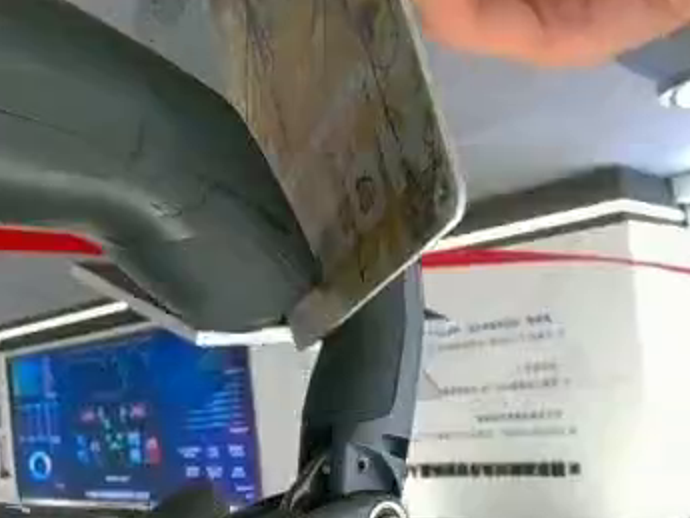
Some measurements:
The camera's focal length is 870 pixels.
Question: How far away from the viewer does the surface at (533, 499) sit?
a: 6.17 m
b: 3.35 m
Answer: a

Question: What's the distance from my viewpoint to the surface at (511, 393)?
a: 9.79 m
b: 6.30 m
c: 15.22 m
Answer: b

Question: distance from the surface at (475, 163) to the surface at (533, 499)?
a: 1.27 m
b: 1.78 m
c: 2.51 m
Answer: c

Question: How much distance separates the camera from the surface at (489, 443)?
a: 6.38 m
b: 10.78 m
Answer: a

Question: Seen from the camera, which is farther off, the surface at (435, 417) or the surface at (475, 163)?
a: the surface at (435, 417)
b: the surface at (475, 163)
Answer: a

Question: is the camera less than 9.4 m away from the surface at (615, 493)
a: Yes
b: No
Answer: a

